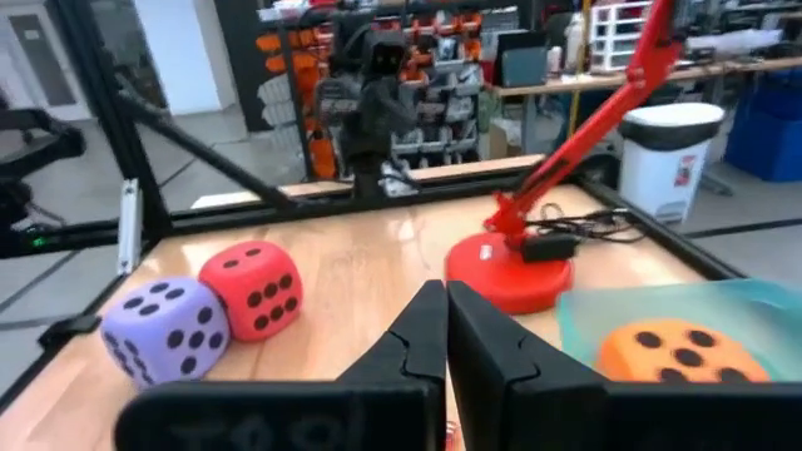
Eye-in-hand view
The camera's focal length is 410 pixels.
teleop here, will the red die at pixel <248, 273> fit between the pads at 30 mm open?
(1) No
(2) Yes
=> 1
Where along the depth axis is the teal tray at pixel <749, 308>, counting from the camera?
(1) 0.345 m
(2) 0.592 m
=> 1
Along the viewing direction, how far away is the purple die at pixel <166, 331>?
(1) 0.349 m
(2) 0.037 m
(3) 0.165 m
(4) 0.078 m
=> 1
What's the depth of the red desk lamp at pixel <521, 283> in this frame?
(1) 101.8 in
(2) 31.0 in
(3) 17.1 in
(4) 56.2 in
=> 3
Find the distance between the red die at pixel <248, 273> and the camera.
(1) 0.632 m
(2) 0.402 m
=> 2
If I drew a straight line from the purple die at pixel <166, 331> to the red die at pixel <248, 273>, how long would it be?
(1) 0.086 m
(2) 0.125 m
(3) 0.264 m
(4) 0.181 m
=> 1
